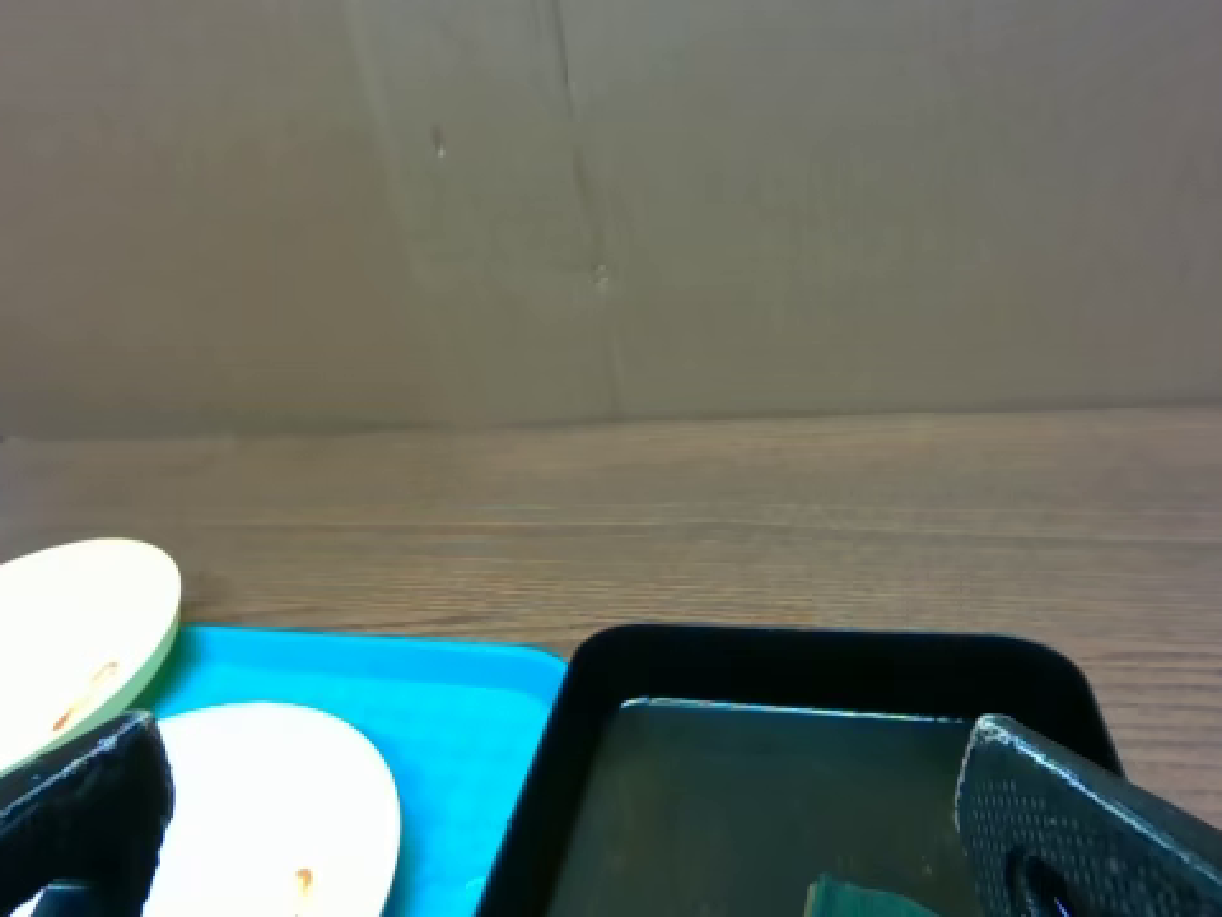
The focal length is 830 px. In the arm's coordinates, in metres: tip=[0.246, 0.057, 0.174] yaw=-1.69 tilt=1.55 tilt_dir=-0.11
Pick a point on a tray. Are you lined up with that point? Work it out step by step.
Tray: pixel (446, 701)
Where the gripper would land if lowered straight down: below the image
Offset right in the image: about -0.083 m
Offset up in the image: about 0.224 m
Image right, in the arm's axes = (cos(yaw), sin(yaw)) = (cos(-1.69), sin(-1.69)) = (-0.119, -0.993)
Image up, in the arm's axes = (-sin(yaw), cos(yaw)) = (0.993, -0.119)
Move = offset right * image right + offset up * image up = -0.083 * (-0.119, -0.993) + 0.224 * (0.993, -0.119) = (0.232, 0.056) m
Goal = tip + move = (0.246, 0.057) + (0.232, 0.056) = (0.478, 0.113) m
Distance to move = sqrt(0.232^2 + 0.056^2) = 0.239 m
Lined up (within 0.02 m)? 0.239 >= 0.02, so no
